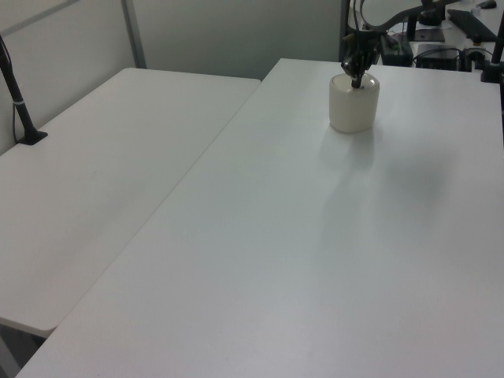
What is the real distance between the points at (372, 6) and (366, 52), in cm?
24.8
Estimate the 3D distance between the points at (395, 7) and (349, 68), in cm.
26.0
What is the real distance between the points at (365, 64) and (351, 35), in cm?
10.5
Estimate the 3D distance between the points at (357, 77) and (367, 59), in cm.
5.6
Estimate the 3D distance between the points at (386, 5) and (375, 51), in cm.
29.2
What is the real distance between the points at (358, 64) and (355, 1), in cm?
17.6
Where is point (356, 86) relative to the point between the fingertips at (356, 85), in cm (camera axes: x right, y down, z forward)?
-0.2, 0.5, -1.1
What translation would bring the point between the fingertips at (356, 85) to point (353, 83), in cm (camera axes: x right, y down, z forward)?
-1.1, -0.2, -1.2
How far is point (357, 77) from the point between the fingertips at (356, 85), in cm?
3.4
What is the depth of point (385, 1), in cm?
101.5
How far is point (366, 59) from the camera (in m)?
1.284
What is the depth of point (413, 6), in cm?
99.1
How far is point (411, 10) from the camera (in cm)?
99.8
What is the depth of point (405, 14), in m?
1.011
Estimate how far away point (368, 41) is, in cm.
121.6
